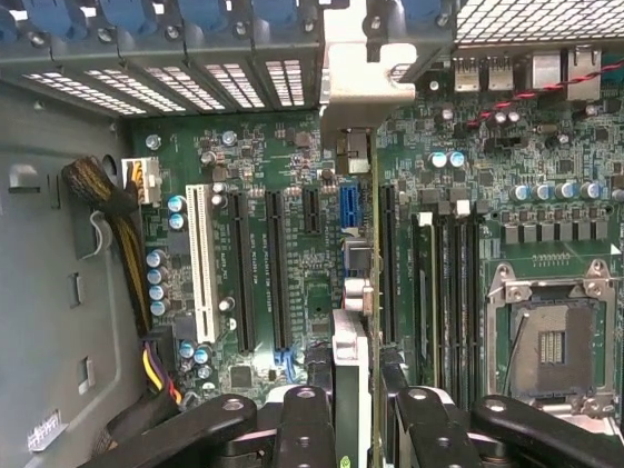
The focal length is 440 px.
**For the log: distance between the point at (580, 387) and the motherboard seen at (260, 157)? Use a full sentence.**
distance from the point at (580, 387) to the motherboard seen at (260, 157) is roughly 9.0 inches

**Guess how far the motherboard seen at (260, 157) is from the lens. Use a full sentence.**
The picture puts the motherboard seen at (260, 157) at a depth of 9.6 inches.

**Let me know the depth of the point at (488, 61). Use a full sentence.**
The point at (488, 61) is at a depth of 8.7 inches.

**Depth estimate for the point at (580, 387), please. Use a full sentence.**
Along the camera's viewing axis, the point at (580, 387) is 9.9 inches out.

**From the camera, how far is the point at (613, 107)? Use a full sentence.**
Seen from the camera, the point at (613, 107) lies at a depth of 9.3 inches.

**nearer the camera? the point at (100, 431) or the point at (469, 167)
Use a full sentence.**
Between the point at (100, 431) and the point at (469, 167), the one that comes first in depth is the point at (100, 431).

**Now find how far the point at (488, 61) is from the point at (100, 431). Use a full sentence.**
The segment joining the point at (100, 431) and the point at (488, 61) has a length of 10.3 inches.

